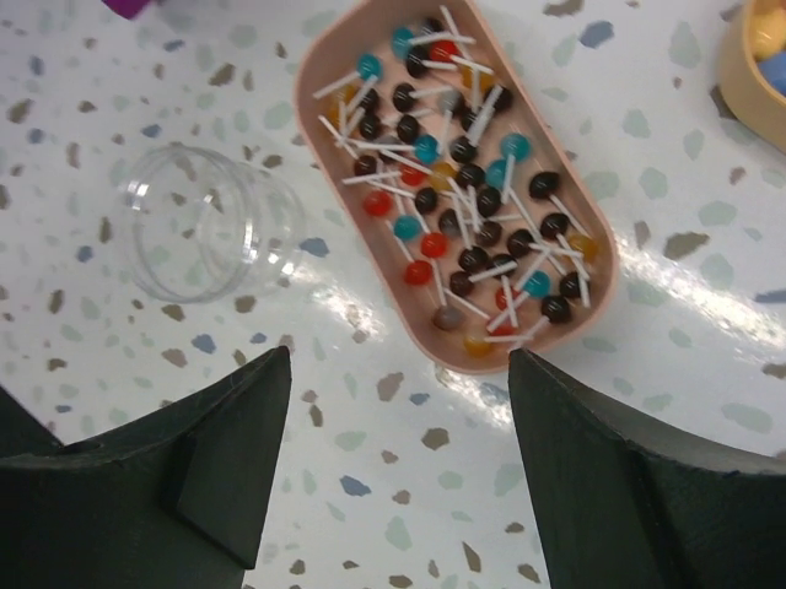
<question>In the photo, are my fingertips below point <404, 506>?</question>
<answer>no</answer>
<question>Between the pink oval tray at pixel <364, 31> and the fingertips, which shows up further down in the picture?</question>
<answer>the fingertips</answer>
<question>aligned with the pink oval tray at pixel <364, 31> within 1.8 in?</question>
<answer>yes</answer>
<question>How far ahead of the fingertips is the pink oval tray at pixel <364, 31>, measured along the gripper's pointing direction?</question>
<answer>approximately 7 in</answer>
